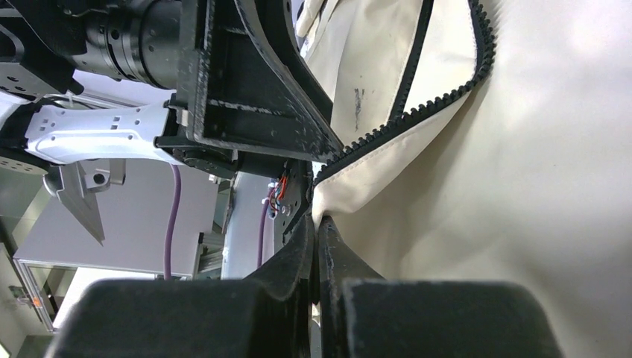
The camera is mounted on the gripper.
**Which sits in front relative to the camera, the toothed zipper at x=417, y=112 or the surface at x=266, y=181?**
The toothed zipper at x=417, y=112, it seems.

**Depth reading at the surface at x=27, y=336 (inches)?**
The depth is 152.1 inches.

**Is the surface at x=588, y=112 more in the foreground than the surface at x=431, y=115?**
yes

